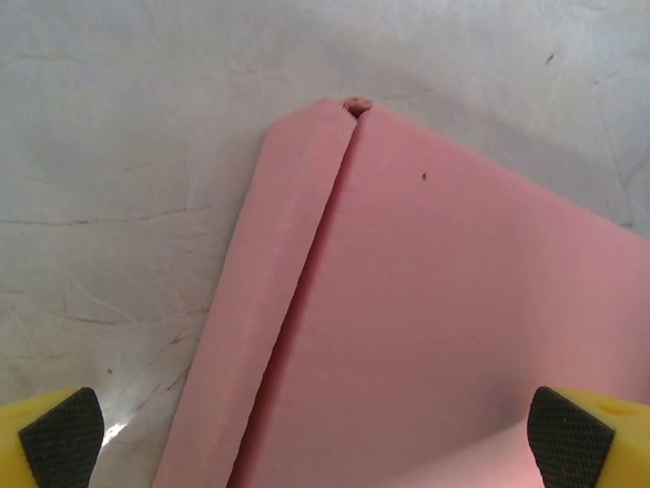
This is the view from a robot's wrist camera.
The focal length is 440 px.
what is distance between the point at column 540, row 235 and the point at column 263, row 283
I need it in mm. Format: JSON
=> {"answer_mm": 61}
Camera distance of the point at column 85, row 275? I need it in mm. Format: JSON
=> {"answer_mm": 97}
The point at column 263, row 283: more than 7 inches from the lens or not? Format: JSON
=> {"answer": false}
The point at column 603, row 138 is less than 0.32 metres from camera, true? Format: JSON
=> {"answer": true}
